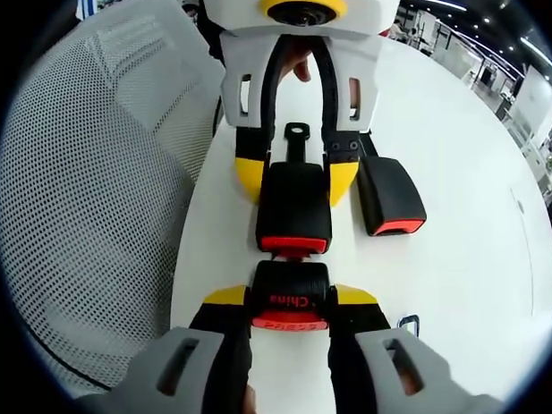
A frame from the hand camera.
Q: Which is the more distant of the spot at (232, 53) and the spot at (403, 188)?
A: The spot at (403, 188).
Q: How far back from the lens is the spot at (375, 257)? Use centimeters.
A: About 14.2 centimeters.
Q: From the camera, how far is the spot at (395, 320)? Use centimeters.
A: About 11.2 centimeters.
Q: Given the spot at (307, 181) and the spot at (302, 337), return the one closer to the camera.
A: The spot at (302, 337).
